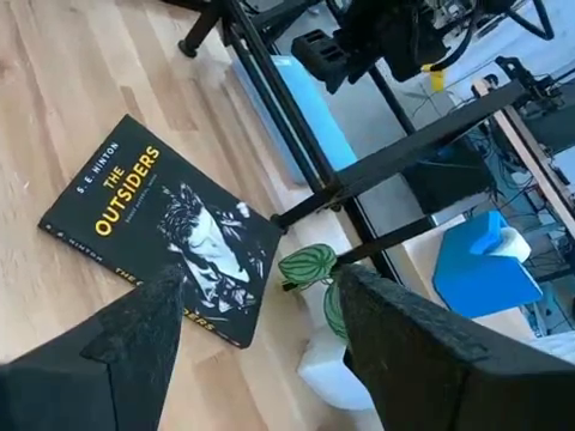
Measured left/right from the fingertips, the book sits 9.0 cm to the left.
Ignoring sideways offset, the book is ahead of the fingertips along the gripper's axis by 22.9 cm.
